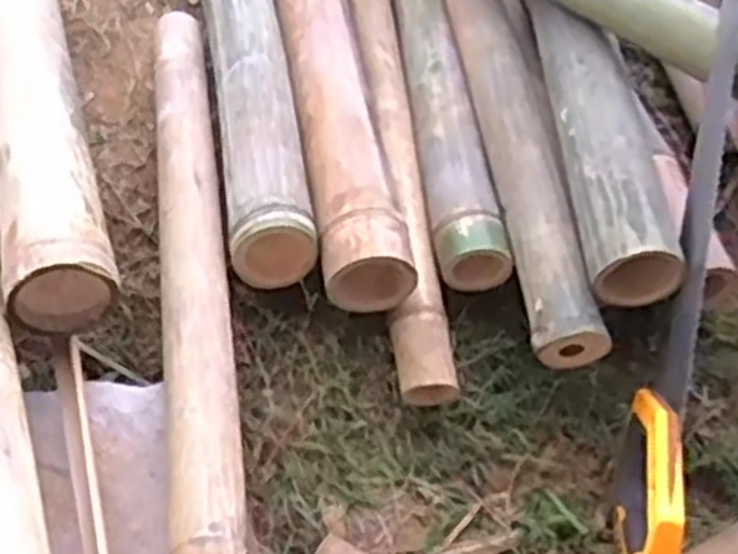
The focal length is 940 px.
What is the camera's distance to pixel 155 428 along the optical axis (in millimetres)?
688

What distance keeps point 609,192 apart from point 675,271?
0.08 metres

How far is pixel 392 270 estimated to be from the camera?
0.74m

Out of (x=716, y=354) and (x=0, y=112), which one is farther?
(x=716, y=354)

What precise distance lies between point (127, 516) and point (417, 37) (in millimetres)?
541

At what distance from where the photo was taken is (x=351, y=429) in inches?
30.87

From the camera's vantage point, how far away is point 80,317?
2.208ft

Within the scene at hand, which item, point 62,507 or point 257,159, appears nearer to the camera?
point 62,507

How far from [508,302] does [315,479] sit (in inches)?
8.91

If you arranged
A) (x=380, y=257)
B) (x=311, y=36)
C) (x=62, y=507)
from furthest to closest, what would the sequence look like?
(x=311, y=36), (x=380, y=257), (x=62, y=507)

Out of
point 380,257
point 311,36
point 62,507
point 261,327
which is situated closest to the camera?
point 62,507

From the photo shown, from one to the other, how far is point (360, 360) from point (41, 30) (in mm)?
398

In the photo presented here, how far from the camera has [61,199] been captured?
2.194ft

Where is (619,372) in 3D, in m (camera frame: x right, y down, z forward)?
(0.221, 0.085, 0.859)

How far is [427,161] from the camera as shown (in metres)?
0.85

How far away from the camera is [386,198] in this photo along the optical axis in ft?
2.50

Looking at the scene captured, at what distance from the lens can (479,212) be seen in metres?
0.79

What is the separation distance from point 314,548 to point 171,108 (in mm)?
403

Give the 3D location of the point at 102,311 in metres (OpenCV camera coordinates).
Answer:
(-0.196, 0.025, 0.674)

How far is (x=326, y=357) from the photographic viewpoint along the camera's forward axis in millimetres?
795

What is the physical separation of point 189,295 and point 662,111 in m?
0.56

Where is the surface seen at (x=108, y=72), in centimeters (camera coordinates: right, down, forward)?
(-26.5, -20.7, 93.5)
